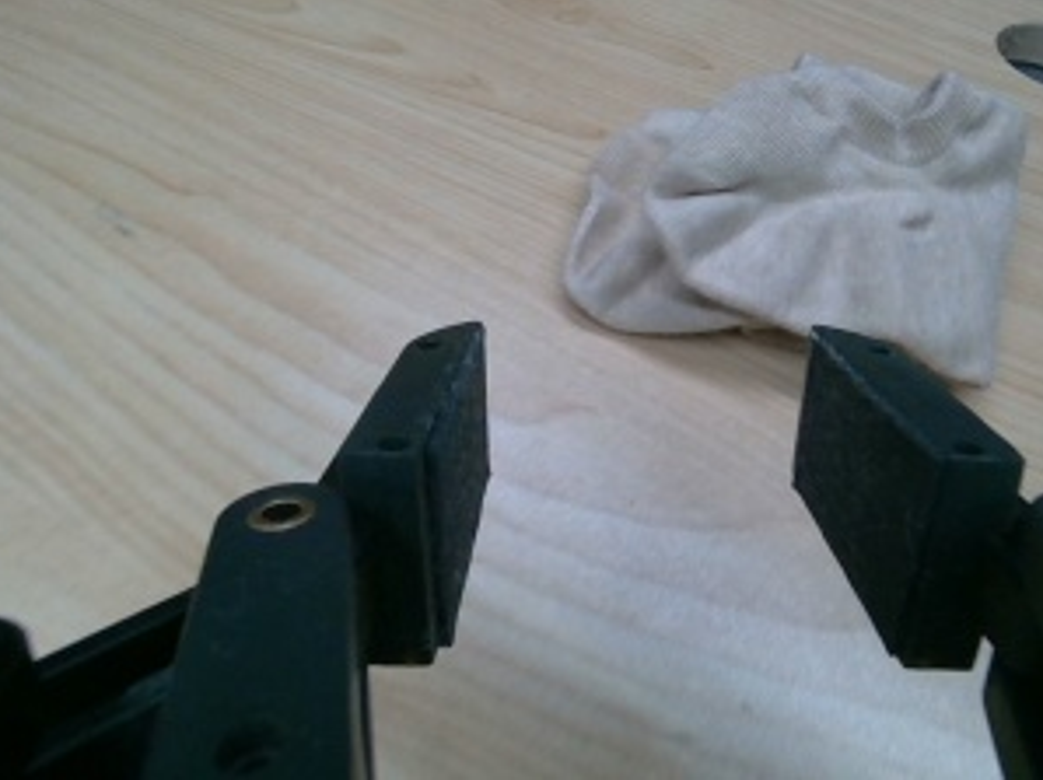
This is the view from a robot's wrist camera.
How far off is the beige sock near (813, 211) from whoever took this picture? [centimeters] Depth: 18.9 centimeters.
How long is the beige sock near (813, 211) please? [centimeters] 11.4 centimeters end to end.
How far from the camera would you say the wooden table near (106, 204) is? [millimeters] 216 millimeters.
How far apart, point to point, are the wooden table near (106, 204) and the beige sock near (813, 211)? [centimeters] Approximately 19.6 centimeters.
